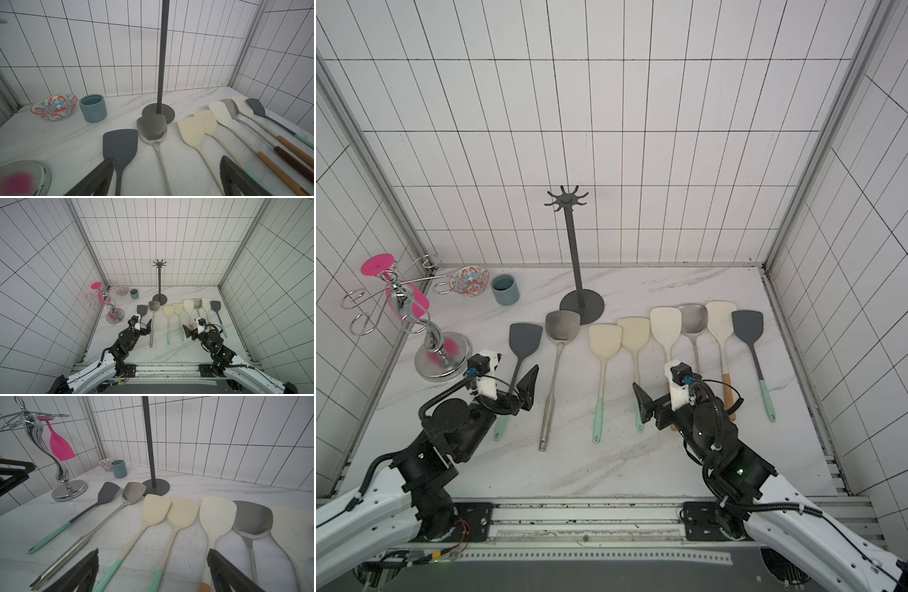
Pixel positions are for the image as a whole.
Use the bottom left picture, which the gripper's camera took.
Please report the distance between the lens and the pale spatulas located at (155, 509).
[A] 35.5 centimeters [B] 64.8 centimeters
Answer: A
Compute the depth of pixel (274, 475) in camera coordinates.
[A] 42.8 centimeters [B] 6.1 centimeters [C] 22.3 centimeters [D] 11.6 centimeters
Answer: A
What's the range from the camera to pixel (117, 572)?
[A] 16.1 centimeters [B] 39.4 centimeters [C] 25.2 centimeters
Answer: C
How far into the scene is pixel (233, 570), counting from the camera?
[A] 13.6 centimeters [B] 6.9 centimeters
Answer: B
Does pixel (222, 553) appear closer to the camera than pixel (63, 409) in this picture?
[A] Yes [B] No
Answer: A
